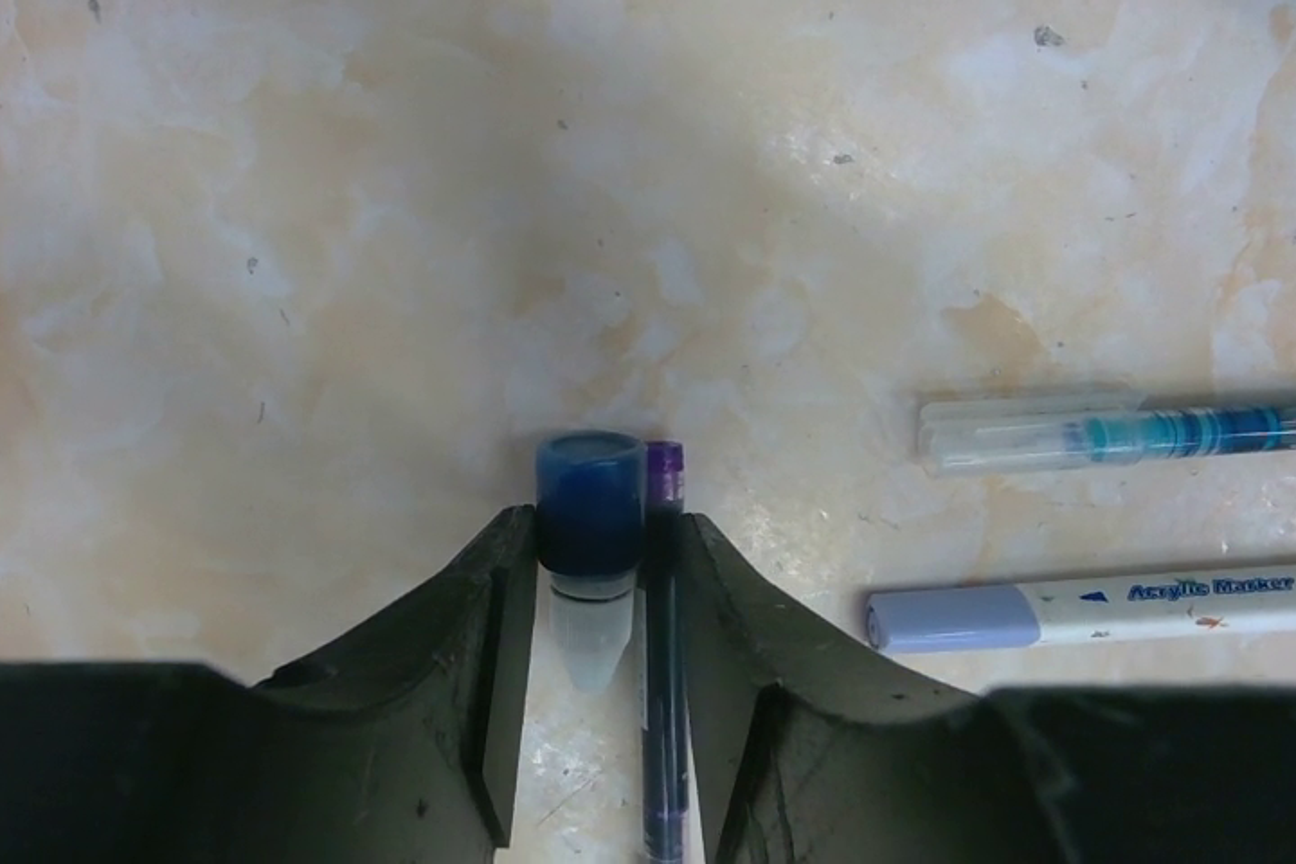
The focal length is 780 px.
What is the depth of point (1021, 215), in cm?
15.1
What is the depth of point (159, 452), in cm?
15.8
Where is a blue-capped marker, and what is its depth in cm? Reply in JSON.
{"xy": [593, 463], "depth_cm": 13.6}
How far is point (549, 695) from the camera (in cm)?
16.5
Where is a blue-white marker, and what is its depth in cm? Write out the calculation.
Location: (1266, 598)
Edge pixels: (1109, 578), (1113, 639)
Size in the image = √((1113 - 1109)² + (639 - 578)²) = 61 px
Real size ≈ 1.2 cm
Depth = focal length × real size / size in the image = 780 × 1.2 / 61 = 15.3 cm
